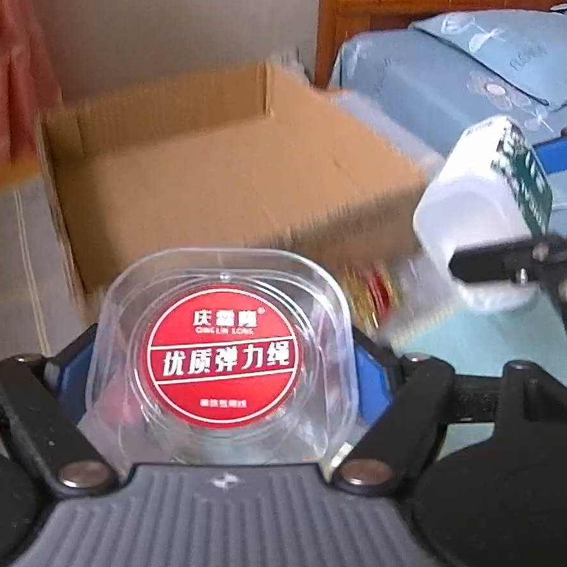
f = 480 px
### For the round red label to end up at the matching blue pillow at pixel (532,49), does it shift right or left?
Right

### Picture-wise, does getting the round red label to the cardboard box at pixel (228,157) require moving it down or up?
Up

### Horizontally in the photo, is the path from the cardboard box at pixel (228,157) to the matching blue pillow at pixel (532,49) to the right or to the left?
Right

